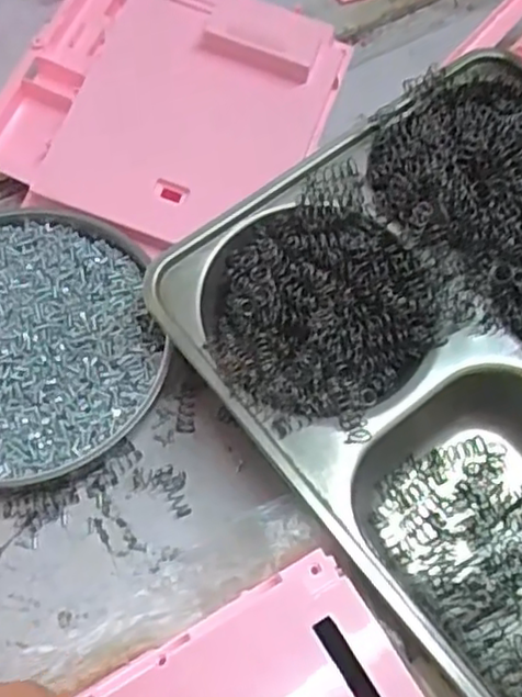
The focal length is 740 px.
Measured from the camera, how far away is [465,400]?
32.1 centimetres

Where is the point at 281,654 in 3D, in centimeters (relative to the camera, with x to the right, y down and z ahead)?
(0.6, 9.8, 23.8)

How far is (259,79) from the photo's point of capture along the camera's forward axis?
389 mm

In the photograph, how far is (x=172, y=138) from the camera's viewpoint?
0.415 m

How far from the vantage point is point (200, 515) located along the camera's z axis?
0.312m

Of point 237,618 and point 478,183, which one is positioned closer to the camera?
point 237,618

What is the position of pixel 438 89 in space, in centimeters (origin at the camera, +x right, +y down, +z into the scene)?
(8.3, -12.2, 34.7)

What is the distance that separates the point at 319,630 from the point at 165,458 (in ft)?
0.372

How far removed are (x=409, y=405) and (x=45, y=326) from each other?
168 millimetres

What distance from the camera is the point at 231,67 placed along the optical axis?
391mm

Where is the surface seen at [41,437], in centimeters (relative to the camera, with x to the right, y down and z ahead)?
(-9.5, 3.8, 31.5)

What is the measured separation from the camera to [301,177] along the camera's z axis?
33.1cm

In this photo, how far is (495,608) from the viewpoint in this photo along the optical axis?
11.67 inches

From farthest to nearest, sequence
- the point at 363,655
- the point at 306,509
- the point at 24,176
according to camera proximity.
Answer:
1. the point at 24,176
2. the point at 306,509
3. the point at 363,655

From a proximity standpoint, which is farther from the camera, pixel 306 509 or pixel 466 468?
pixel 466 468

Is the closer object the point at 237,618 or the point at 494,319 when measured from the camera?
the point at 237,618

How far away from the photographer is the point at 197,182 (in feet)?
1.391

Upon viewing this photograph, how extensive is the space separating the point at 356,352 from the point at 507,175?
0.327ft

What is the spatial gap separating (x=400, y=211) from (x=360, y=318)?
0.170 ft

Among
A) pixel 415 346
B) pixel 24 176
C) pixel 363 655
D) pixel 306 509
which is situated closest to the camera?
pixel 363 655

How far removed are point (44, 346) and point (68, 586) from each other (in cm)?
10.7

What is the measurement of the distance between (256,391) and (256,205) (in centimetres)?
8.9

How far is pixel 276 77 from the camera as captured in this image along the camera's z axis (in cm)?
38.4
